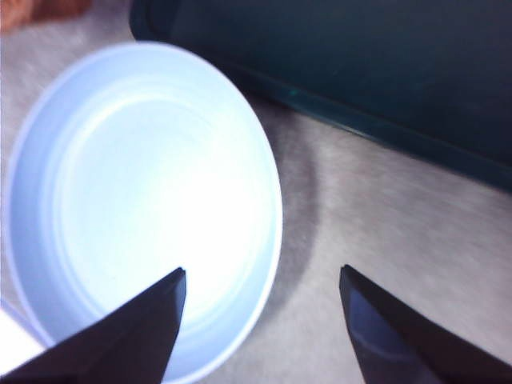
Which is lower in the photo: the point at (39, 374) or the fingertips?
In the photo, the point at (39, 374) appears lower than the fingertips.
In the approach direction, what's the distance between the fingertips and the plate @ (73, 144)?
Close to 14.1 centimeters.
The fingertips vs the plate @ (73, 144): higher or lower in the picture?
In the picture, the fingertips appear lower than the plate @ (73, 144).
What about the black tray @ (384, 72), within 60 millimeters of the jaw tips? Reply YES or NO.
NO
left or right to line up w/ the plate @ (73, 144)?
Left, as far as I can tell.
